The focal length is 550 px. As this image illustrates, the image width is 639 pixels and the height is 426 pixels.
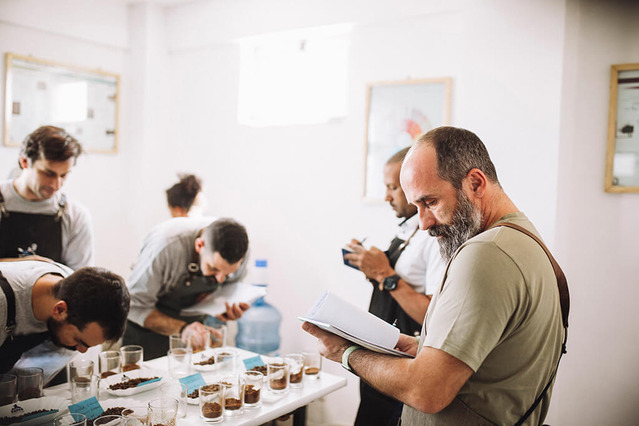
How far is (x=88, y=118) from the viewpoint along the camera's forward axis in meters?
3.94

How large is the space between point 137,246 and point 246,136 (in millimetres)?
1241

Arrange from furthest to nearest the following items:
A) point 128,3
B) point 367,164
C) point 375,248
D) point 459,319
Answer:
point 128,3 → point 367,164 → point 375,248 → point 459,319

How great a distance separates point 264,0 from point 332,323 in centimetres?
291

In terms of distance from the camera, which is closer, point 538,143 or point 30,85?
point 538,143

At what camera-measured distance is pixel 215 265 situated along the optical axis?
266cm

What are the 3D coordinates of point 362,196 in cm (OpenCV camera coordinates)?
(27, -10, 340)

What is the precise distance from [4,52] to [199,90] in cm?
129

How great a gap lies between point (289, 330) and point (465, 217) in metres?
2.53

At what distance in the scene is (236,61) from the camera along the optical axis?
3980 mm

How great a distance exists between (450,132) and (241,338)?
2.87 meters

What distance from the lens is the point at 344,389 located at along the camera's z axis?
11.3ft

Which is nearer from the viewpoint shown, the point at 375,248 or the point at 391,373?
the point at 391,373

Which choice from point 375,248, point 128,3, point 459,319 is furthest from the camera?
point 128,3

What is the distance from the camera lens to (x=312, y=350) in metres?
3.55

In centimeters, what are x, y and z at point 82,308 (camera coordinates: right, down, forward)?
(-81, 33, 189)

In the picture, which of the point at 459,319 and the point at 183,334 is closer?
the point at 459,319

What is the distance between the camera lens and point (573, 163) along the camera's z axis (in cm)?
276

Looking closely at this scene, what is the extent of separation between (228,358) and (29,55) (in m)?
2.55

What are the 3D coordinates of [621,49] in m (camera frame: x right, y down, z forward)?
(1.48, -0.80, 2.69)

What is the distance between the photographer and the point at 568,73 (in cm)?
272

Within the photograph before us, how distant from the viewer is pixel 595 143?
2.73 metres

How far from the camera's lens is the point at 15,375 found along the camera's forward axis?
1.79m
